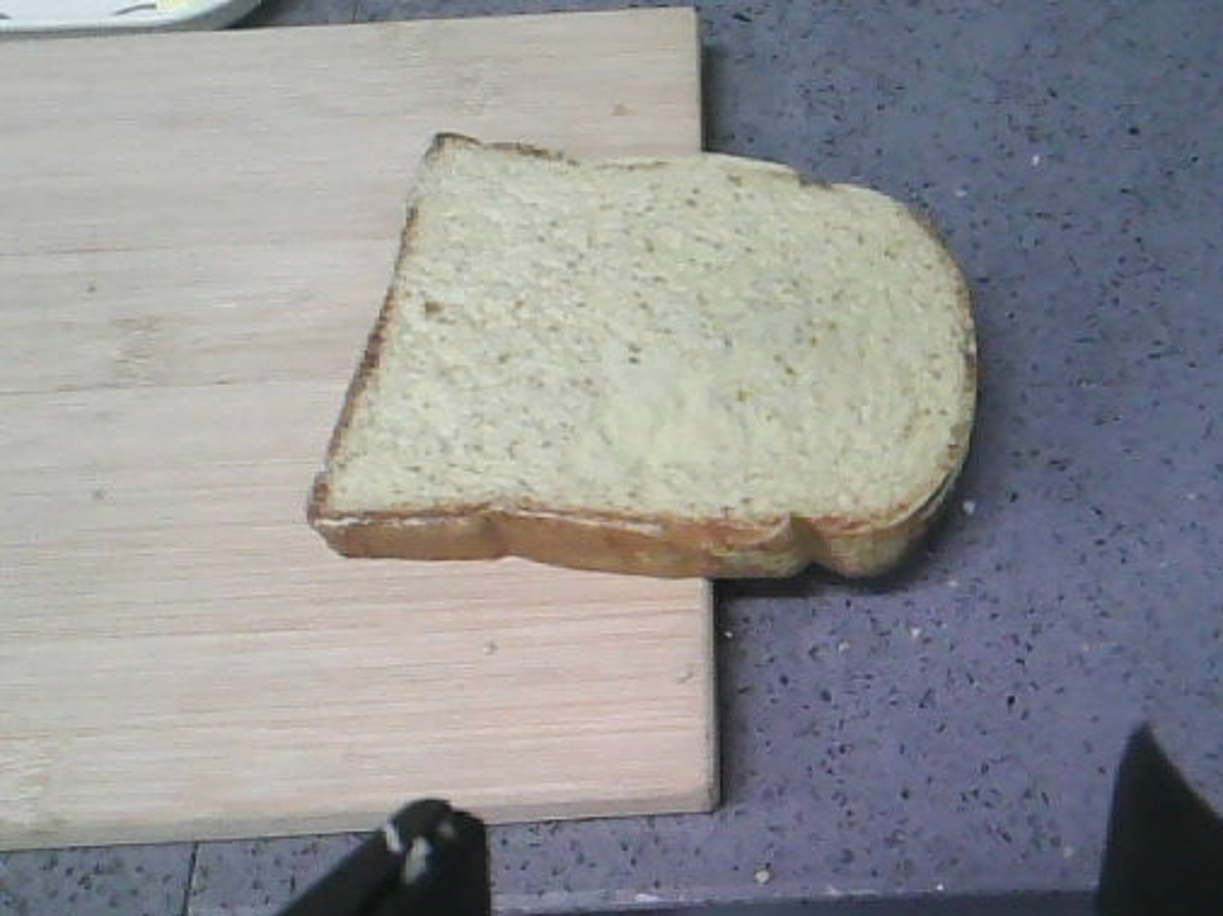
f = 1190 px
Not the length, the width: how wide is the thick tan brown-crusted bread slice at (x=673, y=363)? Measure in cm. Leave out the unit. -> 14.1
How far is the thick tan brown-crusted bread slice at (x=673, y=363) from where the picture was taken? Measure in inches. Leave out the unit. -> 10.8
